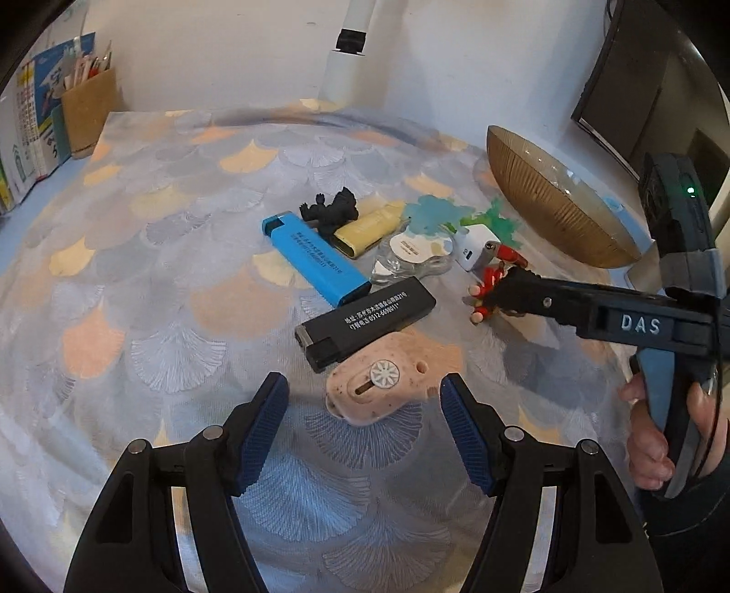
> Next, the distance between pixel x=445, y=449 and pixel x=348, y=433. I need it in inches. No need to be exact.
It comes to 2 inches.
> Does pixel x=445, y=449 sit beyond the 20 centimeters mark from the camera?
No.
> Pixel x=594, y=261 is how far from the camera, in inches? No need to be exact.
Roughly 9 inches from the viewpoint.
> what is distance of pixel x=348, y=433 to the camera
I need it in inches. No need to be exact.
Approximately 5 inches.
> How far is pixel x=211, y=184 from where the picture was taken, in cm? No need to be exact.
That's 20 centimeters.
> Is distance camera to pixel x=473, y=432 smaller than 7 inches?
Yes.
